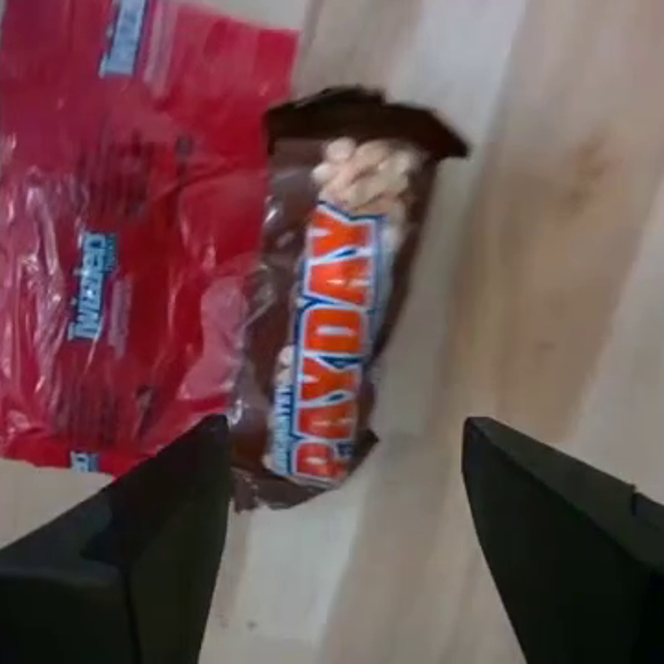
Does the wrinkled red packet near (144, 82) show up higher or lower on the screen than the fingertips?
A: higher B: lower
A
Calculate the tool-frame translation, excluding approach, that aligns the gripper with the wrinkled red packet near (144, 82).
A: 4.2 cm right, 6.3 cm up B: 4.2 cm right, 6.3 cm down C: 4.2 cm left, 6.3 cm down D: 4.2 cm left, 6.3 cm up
D
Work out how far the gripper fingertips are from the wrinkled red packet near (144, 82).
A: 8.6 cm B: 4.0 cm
A
